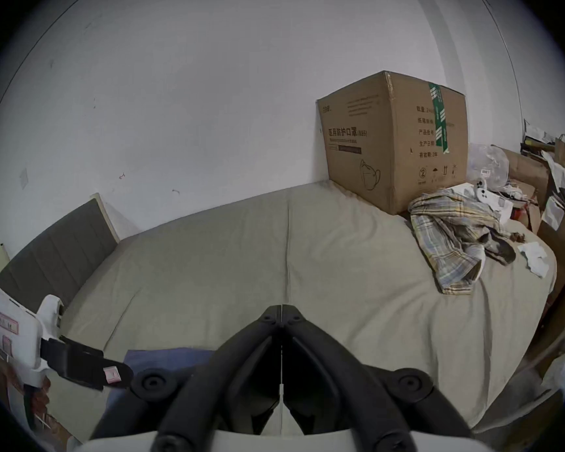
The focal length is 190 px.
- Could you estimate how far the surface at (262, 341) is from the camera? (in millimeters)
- Roughly 73 mm
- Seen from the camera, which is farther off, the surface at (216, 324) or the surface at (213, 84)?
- The surface at (213, 84)
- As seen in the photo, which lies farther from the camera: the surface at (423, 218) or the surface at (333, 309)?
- The surface at (423, 218)
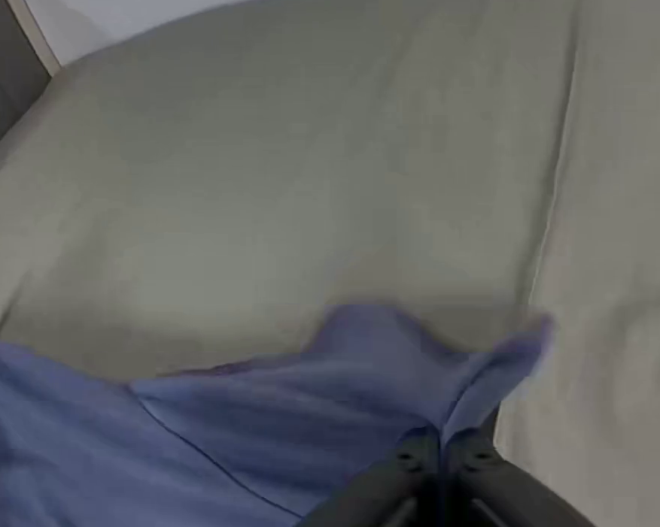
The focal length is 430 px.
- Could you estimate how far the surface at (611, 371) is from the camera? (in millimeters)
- Roughly 202 mm
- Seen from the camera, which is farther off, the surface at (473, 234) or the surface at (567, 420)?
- The surface at (473, 234)
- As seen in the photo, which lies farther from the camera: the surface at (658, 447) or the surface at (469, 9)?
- The surface at (469, 9)
